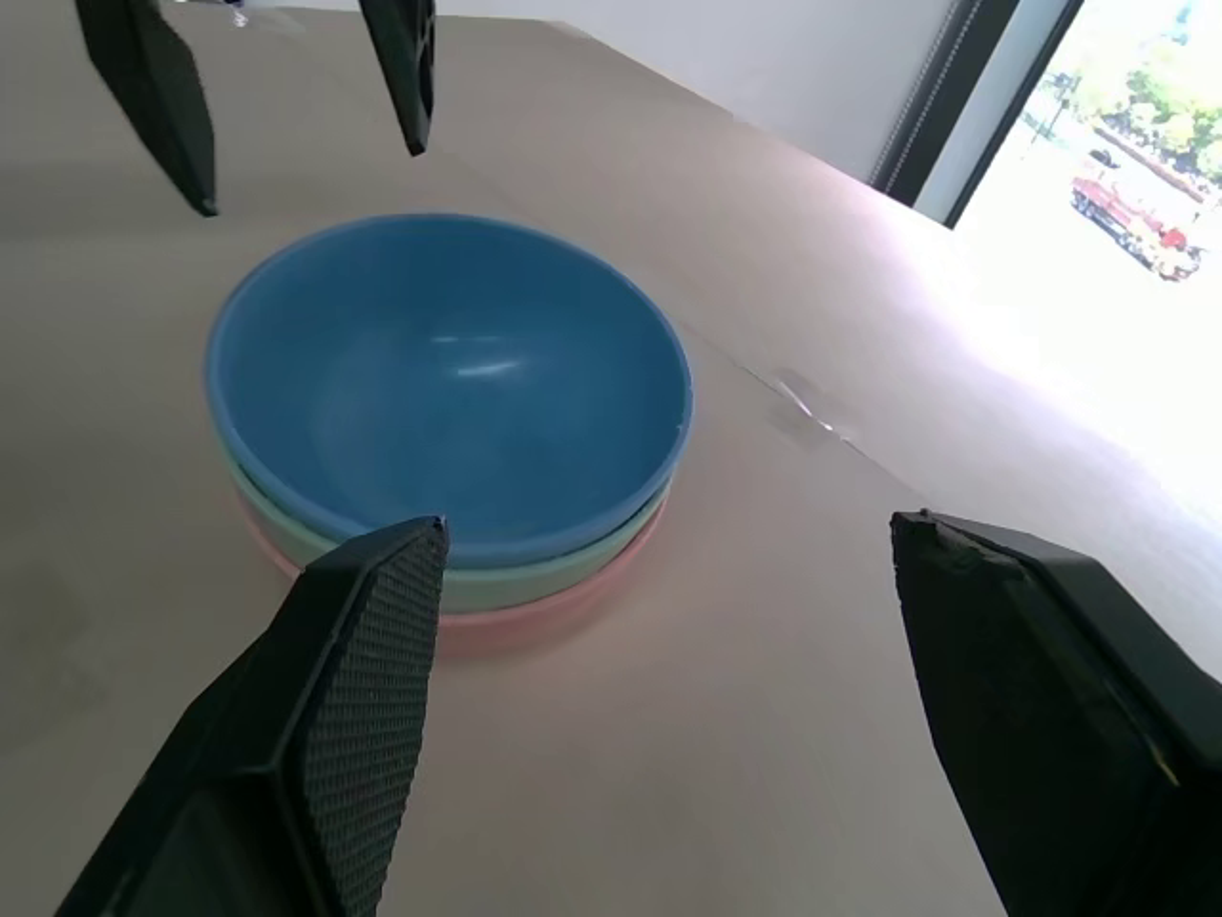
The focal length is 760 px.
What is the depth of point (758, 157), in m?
0.731
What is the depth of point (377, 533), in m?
0.091
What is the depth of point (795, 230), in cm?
58.2
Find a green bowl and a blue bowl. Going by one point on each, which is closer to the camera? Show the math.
Green bowl: pixel (575, 566), depth ≈ 20.6 cm
Blue bowl: pixel (451, 383), depth ≈ 28.8 cm
Compare the depths: 20.6 < 28.8
Answer: green bowl
